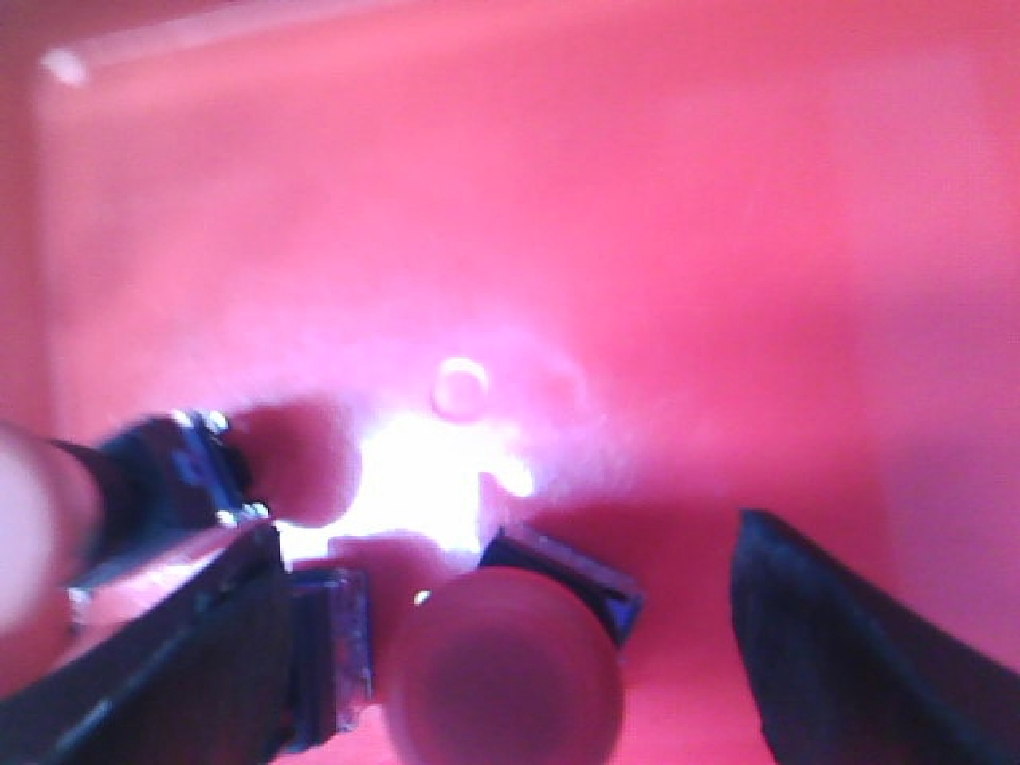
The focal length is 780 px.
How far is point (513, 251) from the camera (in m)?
0.20
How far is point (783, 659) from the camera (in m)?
0.10
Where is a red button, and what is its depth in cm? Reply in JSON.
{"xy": [507, 671], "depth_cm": 11.8}
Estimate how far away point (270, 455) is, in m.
0.21
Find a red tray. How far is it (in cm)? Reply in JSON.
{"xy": [717, 239], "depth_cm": 19.4}
